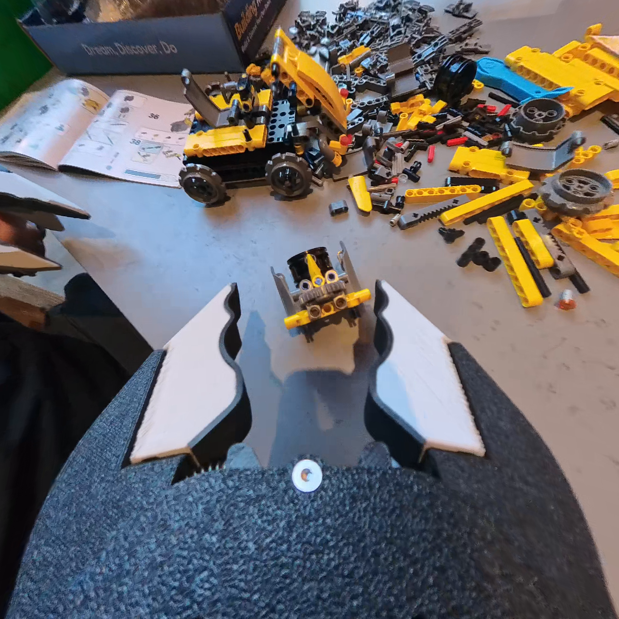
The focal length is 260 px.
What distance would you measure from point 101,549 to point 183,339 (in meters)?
0.058

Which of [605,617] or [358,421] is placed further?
[358,421]

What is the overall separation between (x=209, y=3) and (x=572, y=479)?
1.726ft

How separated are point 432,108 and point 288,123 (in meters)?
0.136

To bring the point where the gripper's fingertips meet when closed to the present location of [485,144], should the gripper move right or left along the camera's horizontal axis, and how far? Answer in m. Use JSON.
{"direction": "right", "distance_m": 0.150}

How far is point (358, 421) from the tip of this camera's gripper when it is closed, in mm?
90

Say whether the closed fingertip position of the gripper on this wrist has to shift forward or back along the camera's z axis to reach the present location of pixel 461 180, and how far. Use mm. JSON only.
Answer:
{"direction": "forward", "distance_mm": 56}

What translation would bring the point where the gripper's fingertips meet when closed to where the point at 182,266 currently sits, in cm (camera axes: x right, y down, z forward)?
(-11.2, -2.4, 7.9)

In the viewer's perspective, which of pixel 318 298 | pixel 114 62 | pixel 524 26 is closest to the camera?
pixel 318 298

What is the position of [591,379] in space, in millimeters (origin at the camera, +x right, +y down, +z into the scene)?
(164, 41, 151)

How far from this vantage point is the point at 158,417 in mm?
66

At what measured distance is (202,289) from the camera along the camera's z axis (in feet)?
0.719

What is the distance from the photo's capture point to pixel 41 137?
1.033 ft

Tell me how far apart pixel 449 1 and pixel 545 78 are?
20.0 centimetres

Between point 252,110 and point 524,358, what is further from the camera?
point 252,110

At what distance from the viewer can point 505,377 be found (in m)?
0.159

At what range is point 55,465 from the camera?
7.58 inches

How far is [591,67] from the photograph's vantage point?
0.214 meters

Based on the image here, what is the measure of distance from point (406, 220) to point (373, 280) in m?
0.054

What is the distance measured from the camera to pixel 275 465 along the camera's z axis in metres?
0.162

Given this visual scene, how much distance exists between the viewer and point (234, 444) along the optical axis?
0.072 meters

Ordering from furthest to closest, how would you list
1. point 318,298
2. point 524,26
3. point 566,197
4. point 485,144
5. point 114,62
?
point 114,62 > point 524,26 > point 485,144 > point 566,197 > point 318,298

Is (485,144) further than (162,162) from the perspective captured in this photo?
No

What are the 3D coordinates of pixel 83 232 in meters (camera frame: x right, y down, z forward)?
(-0.234, -0.080, 0.269)

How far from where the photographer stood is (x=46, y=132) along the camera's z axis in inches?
12.47

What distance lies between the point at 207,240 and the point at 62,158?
0.834ft

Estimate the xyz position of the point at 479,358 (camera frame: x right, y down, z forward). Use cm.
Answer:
(10.8, 3.1, 16.5)
